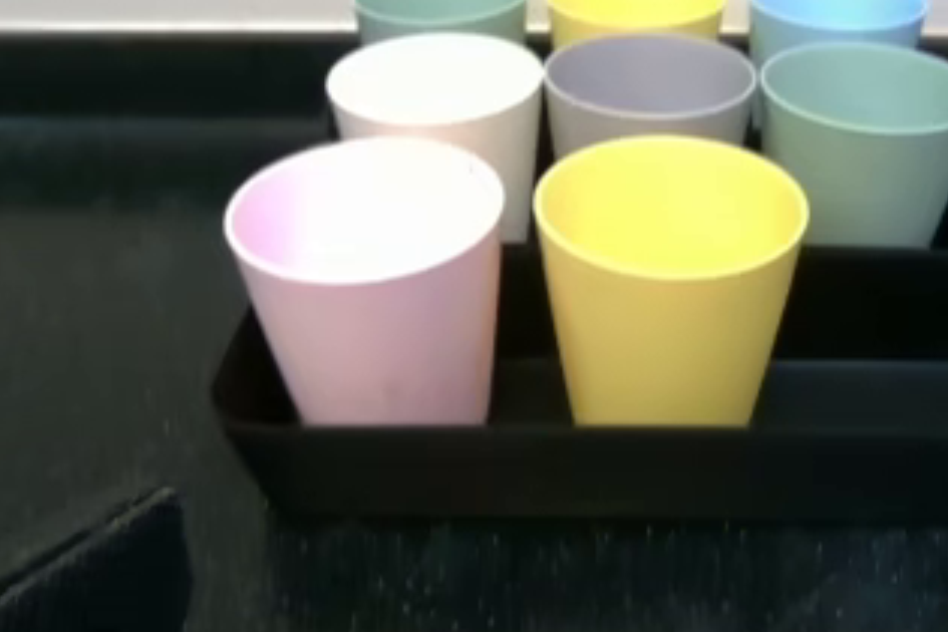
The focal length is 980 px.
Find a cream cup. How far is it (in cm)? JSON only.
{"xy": [434, 109], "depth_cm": 33.6}
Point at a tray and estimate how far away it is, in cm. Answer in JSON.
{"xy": [681, 470], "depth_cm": 26.4}
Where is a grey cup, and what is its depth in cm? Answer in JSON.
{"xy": [651, 88], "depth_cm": 36.1}
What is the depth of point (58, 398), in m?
0.330
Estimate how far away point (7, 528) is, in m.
0.284
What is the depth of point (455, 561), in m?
0.275
